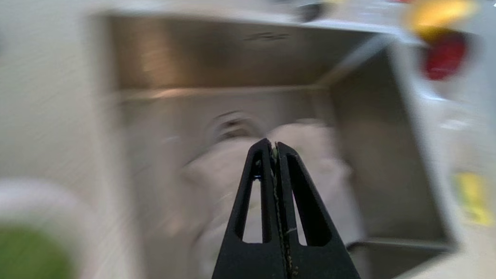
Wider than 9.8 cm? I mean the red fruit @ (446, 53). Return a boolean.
False

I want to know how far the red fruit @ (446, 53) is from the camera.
Looks like 515 mm.

